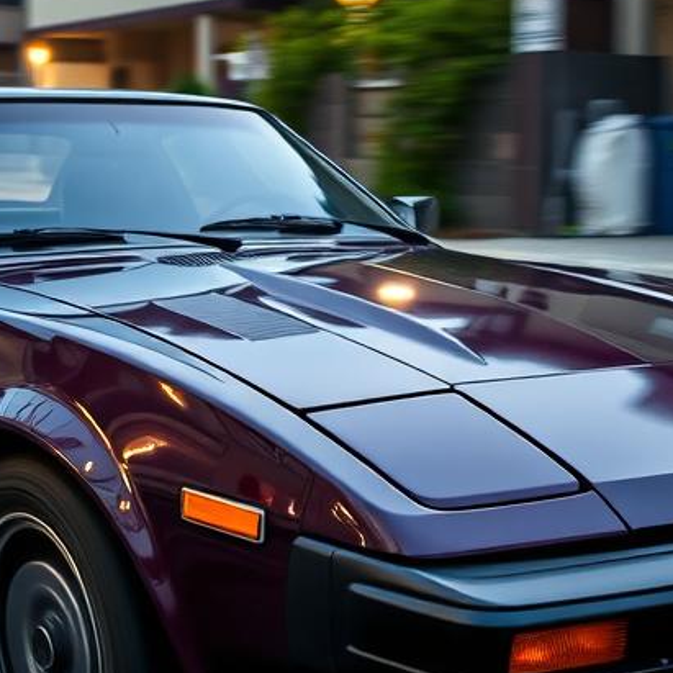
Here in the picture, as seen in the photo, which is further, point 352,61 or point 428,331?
point 352,61

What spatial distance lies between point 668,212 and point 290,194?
11972 millimetres

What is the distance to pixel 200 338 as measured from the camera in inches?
104

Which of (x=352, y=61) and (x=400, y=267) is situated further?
(x=352, y=61)

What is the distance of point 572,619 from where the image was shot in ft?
6.76

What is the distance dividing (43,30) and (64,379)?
96.2 feet

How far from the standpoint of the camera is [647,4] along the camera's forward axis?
16556mm

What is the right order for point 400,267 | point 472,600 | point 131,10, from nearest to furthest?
1. point 472,600
2. point 400,267
3. point 131,10

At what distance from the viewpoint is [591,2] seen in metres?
18.7

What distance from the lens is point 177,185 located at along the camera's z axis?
12.4 feet

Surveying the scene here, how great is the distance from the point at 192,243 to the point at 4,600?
1.05 m

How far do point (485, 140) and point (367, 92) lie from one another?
5.22 feet

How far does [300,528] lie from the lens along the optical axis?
215 cm

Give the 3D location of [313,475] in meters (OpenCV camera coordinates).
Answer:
(-0.03, 0.19, 2.17)

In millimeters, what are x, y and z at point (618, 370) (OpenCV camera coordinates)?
(462, 57, 2642)

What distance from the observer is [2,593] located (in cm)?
281

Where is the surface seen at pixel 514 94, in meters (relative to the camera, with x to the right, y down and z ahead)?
(1.70, -2.31, 15.29)

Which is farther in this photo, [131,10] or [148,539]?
[131,10]

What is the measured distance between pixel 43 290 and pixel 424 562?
126cm

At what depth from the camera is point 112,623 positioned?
2417 mm

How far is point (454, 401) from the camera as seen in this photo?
244 cm

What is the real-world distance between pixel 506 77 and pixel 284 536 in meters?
13.6

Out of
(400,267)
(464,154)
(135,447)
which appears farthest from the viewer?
(464,154)
